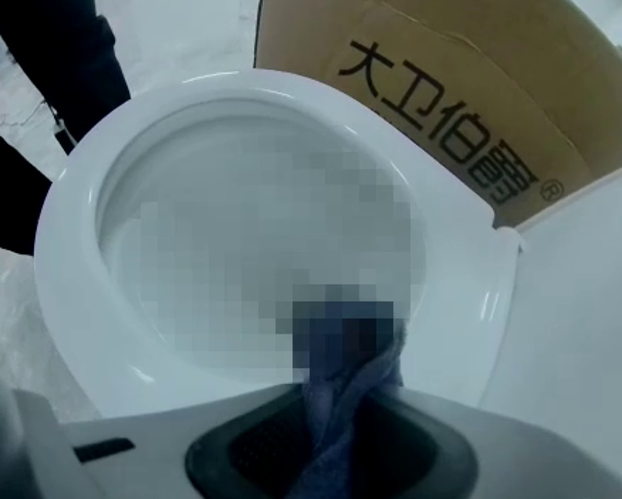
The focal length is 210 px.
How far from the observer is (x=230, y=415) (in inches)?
2.42

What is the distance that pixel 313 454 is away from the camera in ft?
0.248

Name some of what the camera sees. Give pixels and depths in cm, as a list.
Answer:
- cloth [334, 449]: 7.4 cm

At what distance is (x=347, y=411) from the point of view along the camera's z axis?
0.080 m

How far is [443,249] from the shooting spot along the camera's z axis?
191 millimetres

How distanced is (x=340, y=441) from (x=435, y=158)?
0.386 m

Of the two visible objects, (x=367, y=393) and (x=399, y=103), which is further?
(x=399, y=103)

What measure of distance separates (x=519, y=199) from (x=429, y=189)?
0.637 feet

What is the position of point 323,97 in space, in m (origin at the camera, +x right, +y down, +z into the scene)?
(0.011, -0.185, 0.239)

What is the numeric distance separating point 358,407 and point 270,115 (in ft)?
0.957

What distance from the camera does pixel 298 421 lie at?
0.080 meters

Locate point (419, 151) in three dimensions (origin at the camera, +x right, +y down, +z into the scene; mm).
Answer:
(123, -118, 226)

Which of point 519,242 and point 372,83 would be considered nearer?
point 519,242

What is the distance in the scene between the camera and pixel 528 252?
0.159 metres

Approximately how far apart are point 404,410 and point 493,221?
23.5cm

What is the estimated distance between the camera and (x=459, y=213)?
0.197m

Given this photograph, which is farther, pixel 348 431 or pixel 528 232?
pixel 528 232

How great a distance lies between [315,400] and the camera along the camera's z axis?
0.083 meters
